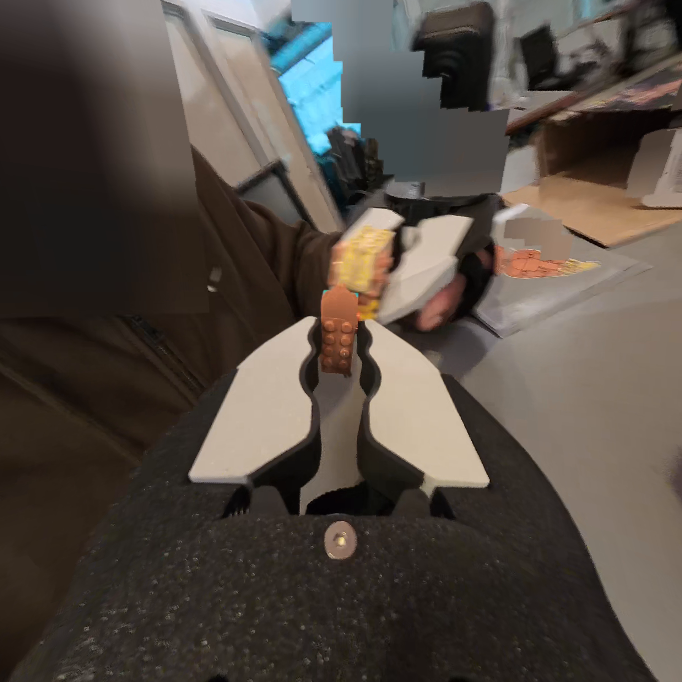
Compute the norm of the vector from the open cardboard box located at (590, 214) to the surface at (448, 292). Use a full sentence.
The open cardboard box located at (590, 214) and the surface at (448, 292) sit about 27.8 cm from each other.

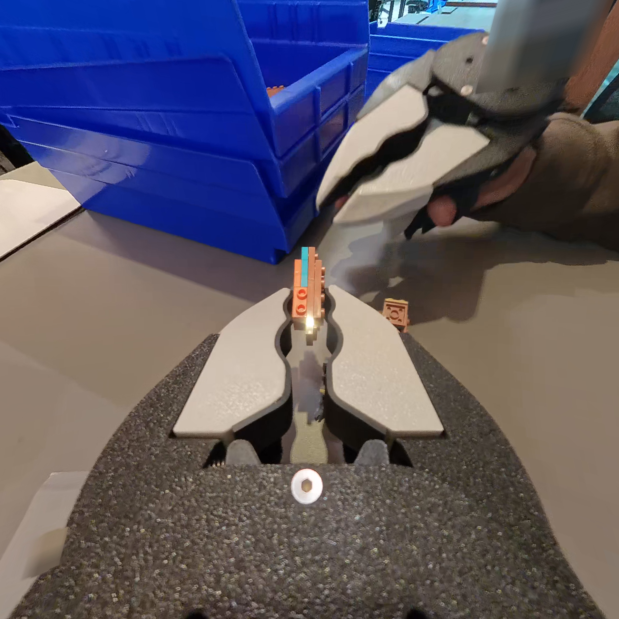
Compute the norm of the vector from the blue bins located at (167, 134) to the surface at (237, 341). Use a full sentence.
The blue bins located at (167, 134) and the surface at (237, 341) sit about 17.4 cm from each other.

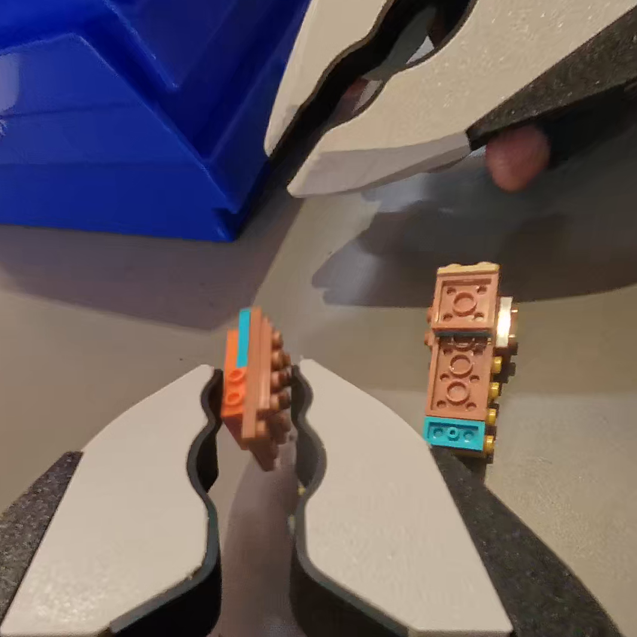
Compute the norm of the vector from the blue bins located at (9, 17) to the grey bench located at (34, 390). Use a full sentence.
The blue bins located at (9, 17) and the grey bench located at (34, 390) sit about 14.7 cm from each other.

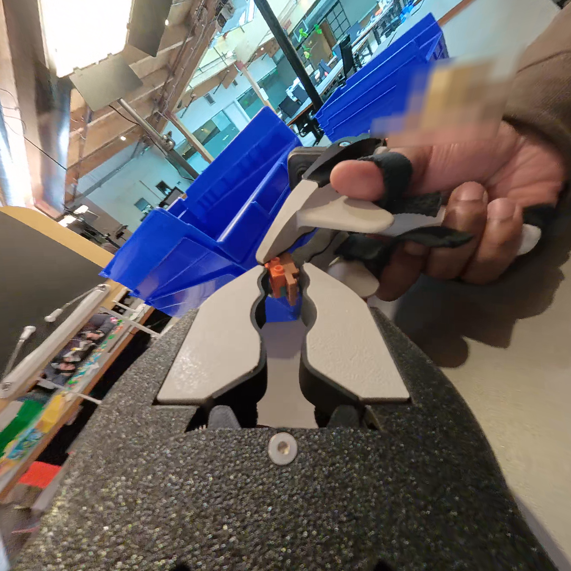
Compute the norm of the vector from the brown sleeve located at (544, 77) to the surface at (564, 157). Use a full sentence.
The brown sleeve located at (544, 77) and the surface at (564, 157) sit about 5.7 cm from each other.

